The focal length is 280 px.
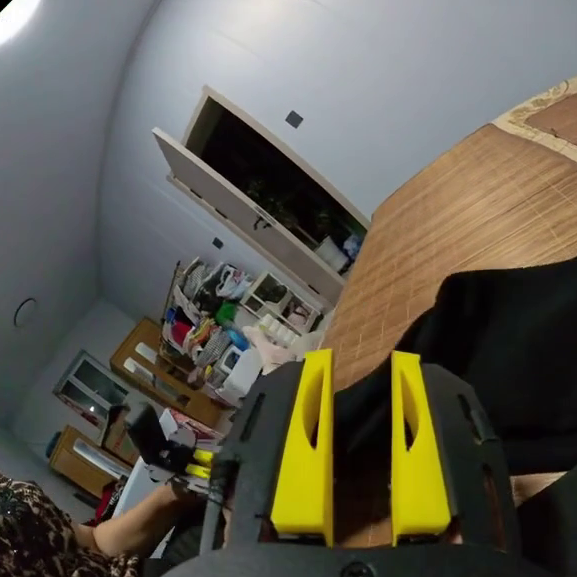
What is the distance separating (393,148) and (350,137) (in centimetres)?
33.6

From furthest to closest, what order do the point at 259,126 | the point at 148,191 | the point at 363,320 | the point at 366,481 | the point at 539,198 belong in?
the point at 148,191 → the point at 259,126 → the point at 363,320 → the point at 539,198 → the point at 366,481

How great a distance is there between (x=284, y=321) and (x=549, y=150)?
9.507 ft

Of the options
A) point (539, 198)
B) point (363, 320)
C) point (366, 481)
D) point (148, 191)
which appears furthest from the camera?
point (148, 191)

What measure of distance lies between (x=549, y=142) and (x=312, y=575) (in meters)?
0.98

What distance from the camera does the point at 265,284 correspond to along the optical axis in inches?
132.41

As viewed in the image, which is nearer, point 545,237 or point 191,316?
point 545,237

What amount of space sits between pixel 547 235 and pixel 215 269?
11.258ft

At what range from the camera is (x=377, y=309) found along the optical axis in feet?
2.29

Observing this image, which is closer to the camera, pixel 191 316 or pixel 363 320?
pixel 363 320

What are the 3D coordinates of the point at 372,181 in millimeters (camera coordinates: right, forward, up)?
(621, 2158, 885)

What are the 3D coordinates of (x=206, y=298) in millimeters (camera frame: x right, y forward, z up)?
(-984, 3385, -89)

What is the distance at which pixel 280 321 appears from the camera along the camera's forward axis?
3.22m

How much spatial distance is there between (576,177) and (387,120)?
173.3 centimetres

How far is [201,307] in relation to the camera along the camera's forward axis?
3.44 m

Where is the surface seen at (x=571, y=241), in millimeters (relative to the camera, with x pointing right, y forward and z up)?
(403, 277, 106)

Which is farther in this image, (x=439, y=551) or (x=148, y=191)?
(x=148, y=191)

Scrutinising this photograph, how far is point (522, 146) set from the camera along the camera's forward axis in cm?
63.8

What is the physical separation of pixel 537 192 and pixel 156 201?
12.601 ft

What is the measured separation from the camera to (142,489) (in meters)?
1.13

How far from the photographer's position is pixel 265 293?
10.905 ft

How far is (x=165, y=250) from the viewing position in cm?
392.1

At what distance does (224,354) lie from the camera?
3163 millimetres
